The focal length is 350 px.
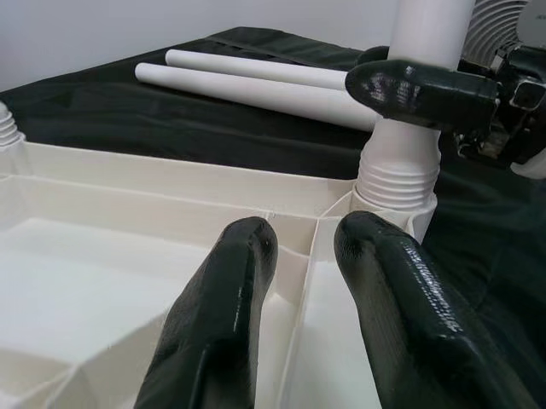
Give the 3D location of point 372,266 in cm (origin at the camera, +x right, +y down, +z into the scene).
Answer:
(2.1, 1.3, 7.4)

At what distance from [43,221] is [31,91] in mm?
333

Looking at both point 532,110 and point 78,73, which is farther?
point 78,73

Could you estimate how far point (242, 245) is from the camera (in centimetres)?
7.7

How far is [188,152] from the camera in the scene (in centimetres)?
37.1

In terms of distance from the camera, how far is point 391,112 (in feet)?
0.554

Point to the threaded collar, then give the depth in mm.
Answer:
[397, 174], 205 mm

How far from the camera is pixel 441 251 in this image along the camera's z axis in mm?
263

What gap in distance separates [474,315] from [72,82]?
24.47 inches

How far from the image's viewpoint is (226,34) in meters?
0.813

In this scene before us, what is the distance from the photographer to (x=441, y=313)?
5.8 cm

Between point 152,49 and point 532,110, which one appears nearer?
point 532,110

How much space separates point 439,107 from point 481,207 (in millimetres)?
187

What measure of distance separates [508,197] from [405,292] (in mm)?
314

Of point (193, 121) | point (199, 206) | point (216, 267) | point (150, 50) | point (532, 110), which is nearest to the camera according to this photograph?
point (216, 267)

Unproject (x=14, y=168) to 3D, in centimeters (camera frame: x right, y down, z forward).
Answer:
(-20.4, -2.9, 27.3)

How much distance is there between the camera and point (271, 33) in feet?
2.755

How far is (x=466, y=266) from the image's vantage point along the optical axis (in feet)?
0.829
